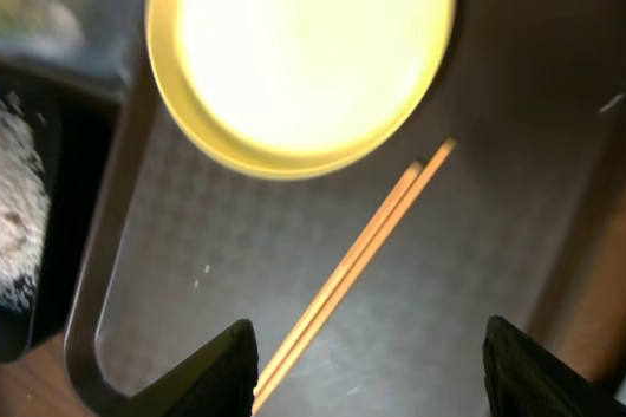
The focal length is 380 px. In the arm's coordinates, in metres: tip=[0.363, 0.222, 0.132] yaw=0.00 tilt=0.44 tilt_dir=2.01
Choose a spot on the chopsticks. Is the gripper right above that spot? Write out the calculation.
Chopsticks: pixel (356, 266)
Going straight down, the gripper lands at: (409, 261)
Error right in the picture ≈ -0.033 m
Error up in the picture ≈ -0.005 m
Picture right, in the arm's axes = (cos(yaw), sin(yaw)) = (cos(0.00), sin(0.00)) = (1.000, 0.000)
Picture up, in the arm's axes = (-sin(yaw), cos(yaw)) = (0.000, 1.000)
Move = error right · picture right + error up · picture up = -0.033 · (1.000, 0.000) + (-0.005) · (0.000, 1.000) = (-0.033, -0.005) m
Goal = tip + move = (0.363, 0.222) + (-0.033, -0.005) = (0.330, 0.217) m
Distance to move = √((-0.033)² + (-0.005)²) = 0.033 m
Lined up (within 0.02 m)? 0.033 ≥ 0.02, so no
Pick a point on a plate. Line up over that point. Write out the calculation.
Plate: pixel (302, 71)
Going straight down, the gripper lands at: (409, 261)
Error right in the picture ≈ -0.068 m
Error up in the picture ≈ 0.118 m
Picture right, in the arm's axes = (cos(yaw), sin(yaw)) = (cos(0.00), sin(0.00)) = (1.000, 0.000)
Picture up, in the arm's axes = (-sin(yaw), cos(yaw)) = (0.000, 1.000)
Move = error right · picture right + error up · picture up = -0.068 · (1.000, 0.000) + 0.118 · (0.000, 1.000) = (-0.068, 0.118) m
Goal = tip + move = (0.363, 0.222) + (-0.068, 0.118) = (0.295, 0.340) m
Distance to move = √((-0.068)² + 0.118²) = 0.136 m
Lined up before the move (within 0.02 m)? 0.136 ≥ 0.02, so no
